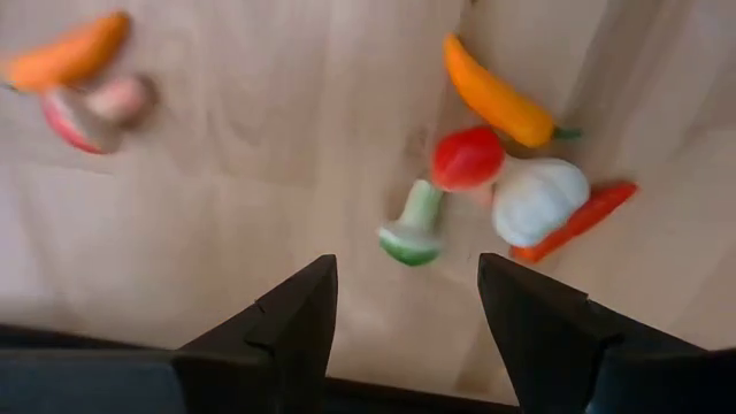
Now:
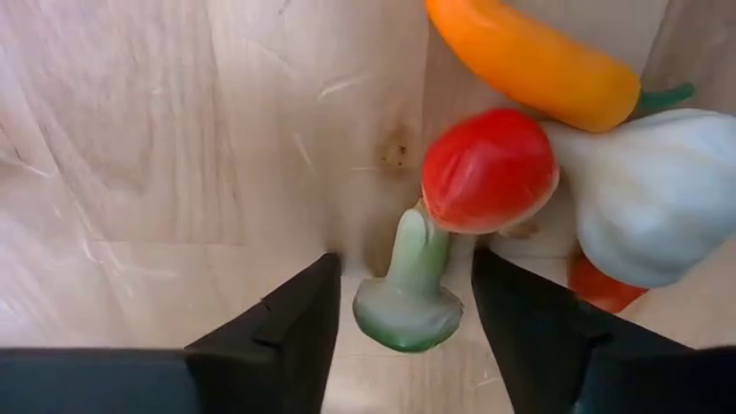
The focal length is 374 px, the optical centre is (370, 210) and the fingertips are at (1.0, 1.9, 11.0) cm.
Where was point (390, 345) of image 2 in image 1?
[399, 256]
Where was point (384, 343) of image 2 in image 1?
[396, 254]
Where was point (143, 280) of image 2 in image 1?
[239, 204]
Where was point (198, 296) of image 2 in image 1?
[273, 220]
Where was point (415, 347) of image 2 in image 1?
[413, 258]
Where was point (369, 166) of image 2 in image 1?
[401, 147]
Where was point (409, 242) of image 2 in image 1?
[418, 198]
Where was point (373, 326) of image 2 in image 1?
[391, 242]
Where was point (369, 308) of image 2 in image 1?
[387, 234]
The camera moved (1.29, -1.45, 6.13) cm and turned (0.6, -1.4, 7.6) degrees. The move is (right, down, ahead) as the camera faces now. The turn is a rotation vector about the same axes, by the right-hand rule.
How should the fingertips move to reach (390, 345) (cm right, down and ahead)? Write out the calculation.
In image 1: (399, 256)
Lens distortion: small
Corrected for the turn = (399, 256) rotated by (-0.6, 1.4, -7.6) degrees = (414, 255)
Disparity in y = 255 − 345 = -90 px
Pixels from centre = 255 − 210 = 45 px
Depth = (focal length × move down − pixels from centre × move ahead) / disparity = (374 × (-1.45) − 45 × 6.13) / (-90) = (-542.3 − 275.85) / (-90) = -818.15 / (-90) = 9.1 cm
Right of the camera = (x − centre x) × depth / focal length = (390 − 370) × 9.1 / 374 = 0.5 cm
Down from the camera = (y − centre y) × depth / focal length = (345 − 210) × 9.1 / 374 = 3.3 cm
Offset = (right, down, depth) − fingertips = (0.5, 3.3, 9.1) − (1.0, 1.9, 11.0) = (-0.5, 1.4, -1.9) cm
Between the fingers? yes
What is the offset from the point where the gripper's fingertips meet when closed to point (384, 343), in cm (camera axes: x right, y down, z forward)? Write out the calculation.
In image 1: (396, 254)
Lens distortion: small
Corrected for the turn = (396, 254) rotated by (-0.6, 1.4, -7.6) degrees = (411, 254)
Disparity in y = 254 − 343 = -89 px
Pixels from centre = 254 − 210 = 44 px
Depth = (focal length × move down − pixels from centre × move ahead) / disparity = (374 × (-1.45) − 44 × 6.13) / (-89) = (-542.3 − 269.72) / (-89) = -812.02 / (-89) = 9.1 cm
Right of the camera = (x − centre x) × depth / focal length = (384 − 370) × 9.1 / 374 = 0.3 cm
Down from the camera = (y − centre y) × depth / focal length = (343 − 210) × 9.1 / 374 = 3.2 cm
Offset = (right, down, depth) − fingertips = (0.3, 3.2, 9.1) − (1.0, 1.9, 11.0) = (-0.7, 1.3, -1.9) cm
Between the fingers? yes
